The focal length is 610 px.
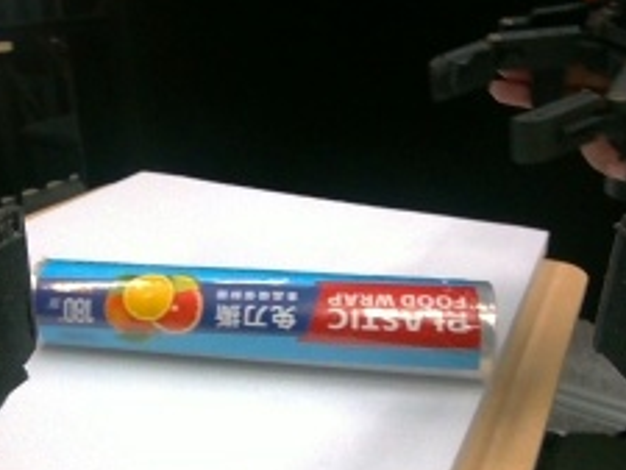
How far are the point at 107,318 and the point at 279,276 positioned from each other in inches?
4.57

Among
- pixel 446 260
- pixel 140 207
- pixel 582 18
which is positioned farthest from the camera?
pixel 140 207

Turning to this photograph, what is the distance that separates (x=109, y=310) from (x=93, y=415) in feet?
0.223

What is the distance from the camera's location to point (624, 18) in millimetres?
330

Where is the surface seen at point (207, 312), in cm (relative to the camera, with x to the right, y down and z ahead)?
(-6.7, 4.9, 37.7)

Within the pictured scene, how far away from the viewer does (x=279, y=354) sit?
381 millimetres

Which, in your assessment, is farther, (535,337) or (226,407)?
(535,337)

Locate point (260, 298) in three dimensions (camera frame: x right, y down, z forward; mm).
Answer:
(-34, 39, 375)

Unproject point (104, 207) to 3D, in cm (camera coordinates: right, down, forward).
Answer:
(-24.3, -3.2, 68.0)

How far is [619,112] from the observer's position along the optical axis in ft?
0.936

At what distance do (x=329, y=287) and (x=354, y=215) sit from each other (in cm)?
28.1

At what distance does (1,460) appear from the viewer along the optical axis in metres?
0.314

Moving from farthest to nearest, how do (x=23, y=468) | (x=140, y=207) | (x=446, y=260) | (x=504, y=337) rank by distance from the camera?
(x=140, y=207)
(x=446, y=260)
(x=504, y=337)
(x=23, y=468)

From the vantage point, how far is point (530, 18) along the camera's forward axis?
371 millimetres

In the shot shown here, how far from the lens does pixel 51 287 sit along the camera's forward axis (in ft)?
1.281

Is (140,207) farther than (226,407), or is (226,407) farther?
(140,207)

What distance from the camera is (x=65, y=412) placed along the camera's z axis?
0.352m

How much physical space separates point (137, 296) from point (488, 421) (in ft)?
0.744

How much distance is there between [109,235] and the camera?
60.5 cm

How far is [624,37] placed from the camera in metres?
0.324

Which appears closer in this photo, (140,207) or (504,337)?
(504,337)

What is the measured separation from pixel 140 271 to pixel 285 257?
179 mm

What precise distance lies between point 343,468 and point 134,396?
0.137 meters
